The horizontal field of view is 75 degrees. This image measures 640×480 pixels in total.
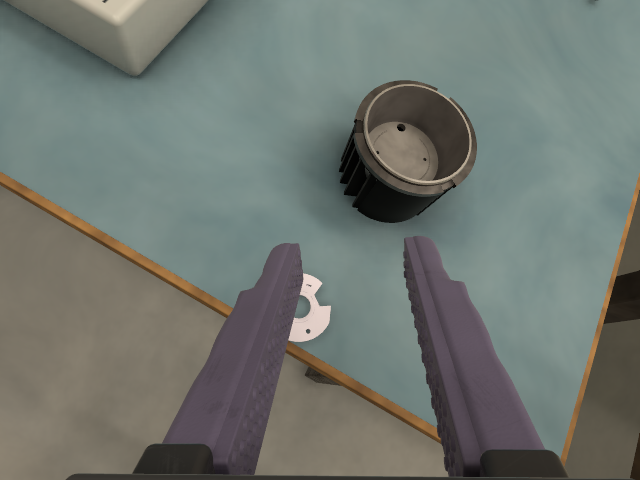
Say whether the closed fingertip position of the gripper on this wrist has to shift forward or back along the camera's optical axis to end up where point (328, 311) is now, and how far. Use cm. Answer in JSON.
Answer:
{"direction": "forward", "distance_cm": 8.4}

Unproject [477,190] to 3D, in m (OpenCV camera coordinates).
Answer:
(0.113, -0.036, 0.300)

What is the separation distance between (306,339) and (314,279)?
0.036 meters

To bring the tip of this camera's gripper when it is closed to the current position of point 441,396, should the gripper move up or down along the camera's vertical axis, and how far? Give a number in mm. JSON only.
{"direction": "down", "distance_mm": 26}

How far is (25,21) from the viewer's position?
0.905 feet

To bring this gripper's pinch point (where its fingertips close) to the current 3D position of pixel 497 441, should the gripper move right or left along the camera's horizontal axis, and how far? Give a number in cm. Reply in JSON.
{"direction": "right", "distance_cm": 1.8}

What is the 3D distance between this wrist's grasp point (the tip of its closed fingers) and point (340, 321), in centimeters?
9.6

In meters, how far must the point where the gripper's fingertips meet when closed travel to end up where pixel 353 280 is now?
0.097

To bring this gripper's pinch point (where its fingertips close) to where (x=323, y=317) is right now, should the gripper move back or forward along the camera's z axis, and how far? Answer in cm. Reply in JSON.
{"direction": "forward", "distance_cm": 8.2}

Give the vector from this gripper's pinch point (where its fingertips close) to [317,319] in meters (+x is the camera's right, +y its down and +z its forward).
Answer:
(-0.015, 0.040, 0.081)

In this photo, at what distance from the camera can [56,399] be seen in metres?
0.868

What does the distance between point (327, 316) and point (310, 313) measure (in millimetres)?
10

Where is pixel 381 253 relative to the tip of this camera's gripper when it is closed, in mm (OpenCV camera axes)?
(27, 1, 104)

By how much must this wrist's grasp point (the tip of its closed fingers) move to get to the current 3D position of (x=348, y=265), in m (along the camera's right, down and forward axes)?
(0.005, 0.009, 0.098)

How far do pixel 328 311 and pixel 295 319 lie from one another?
0.068 ft

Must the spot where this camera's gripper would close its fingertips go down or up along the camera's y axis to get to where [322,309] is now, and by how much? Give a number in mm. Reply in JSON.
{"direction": "down", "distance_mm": 34}

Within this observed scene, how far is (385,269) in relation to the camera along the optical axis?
0.269m

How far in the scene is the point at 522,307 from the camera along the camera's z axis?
0.278 metres

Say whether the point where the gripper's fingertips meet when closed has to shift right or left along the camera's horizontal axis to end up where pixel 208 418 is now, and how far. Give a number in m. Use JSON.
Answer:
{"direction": "left", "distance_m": 0.035}

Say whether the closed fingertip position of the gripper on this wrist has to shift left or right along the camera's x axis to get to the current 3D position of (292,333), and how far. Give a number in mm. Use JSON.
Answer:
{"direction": "left", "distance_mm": 29}
